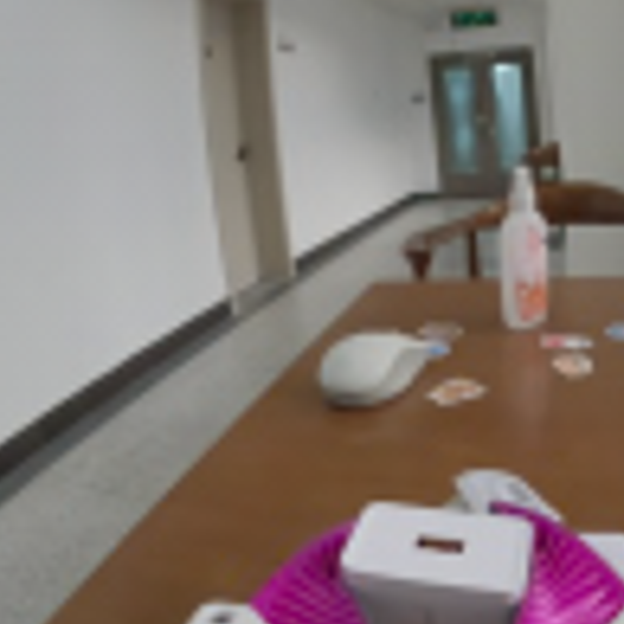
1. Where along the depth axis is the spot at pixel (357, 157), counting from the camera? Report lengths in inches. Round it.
206in
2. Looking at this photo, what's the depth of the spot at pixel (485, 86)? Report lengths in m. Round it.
6.34m
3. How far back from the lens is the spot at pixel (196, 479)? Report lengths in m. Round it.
0.34m
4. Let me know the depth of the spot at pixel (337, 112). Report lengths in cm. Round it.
482cm
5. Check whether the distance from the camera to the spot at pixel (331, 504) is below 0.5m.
yes
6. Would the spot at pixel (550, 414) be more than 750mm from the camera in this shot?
no
